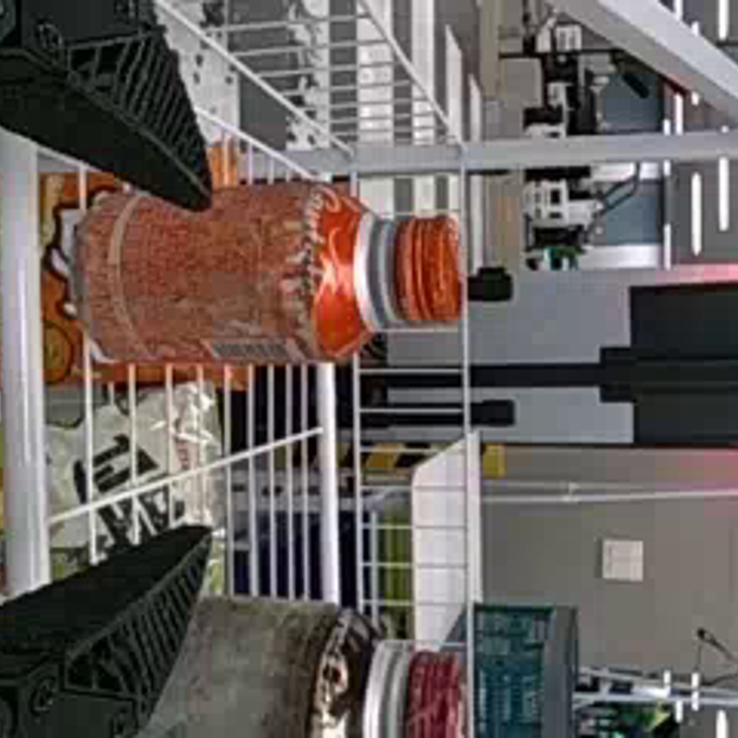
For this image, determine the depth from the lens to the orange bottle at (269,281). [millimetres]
That's 215 millimetres.

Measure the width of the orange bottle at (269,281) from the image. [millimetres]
The orange bottle at (269,281): about 60 millimetres.

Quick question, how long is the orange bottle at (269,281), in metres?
0.131 metres end to end.

